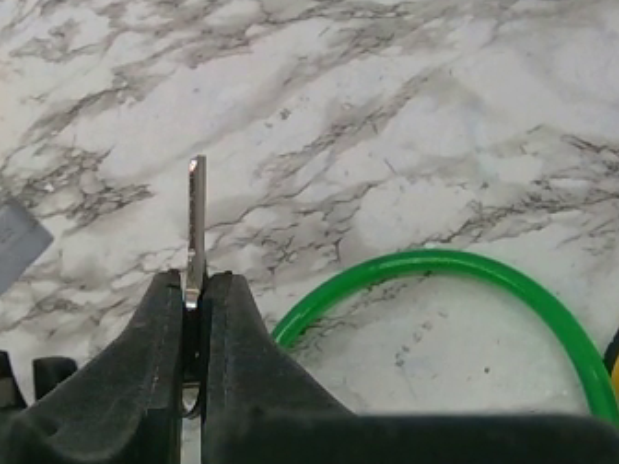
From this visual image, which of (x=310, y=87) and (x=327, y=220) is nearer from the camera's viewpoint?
(x=327, y=220)

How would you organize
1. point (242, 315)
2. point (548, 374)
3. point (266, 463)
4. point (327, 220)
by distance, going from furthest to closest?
point (327, 220), point (548, 374), point (242, 315), point (266, 463)

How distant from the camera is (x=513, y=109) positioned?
424mm

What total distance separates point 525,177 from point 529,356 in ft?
0.32

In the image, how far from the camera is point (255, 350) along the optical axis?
0.10 m

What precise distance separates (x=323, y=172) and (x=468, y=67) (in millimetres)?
108

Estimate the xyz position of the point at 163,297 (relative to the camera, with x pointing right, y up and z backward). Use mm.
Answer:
(-26, -12, -126)

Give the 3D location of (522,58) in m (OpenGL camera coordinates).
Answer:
(0.124, 0.103, -0.434)

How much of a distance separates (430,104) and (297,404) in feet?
1.24

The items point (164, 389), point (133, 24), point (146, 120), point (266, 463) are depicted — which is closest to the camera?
point (266, 463)

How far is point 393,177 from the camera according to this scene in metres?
0.43

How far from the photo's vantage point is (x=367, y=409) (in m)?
0.39

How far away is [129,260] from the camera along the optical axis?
1.539ft

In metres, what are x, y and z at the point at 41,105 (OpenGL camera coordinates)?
(-0.213, 0.100, -0.551)

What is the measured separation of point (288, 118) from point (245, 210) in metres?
0.07

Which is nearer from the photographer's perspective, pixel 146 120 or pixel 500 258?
pixel 500 258

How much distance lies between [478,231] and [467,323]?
0.05 metres

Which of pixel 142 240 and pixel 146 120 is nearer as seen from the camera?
pixel 142 240

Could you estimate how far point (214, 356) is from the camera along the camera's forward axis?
0.10m

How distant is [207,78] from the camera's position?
50.6 cm

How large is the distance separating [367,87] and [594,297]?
0.18 metres

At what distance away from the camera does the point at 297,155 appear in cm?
45.8

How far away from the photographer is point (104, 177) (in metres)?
0.50
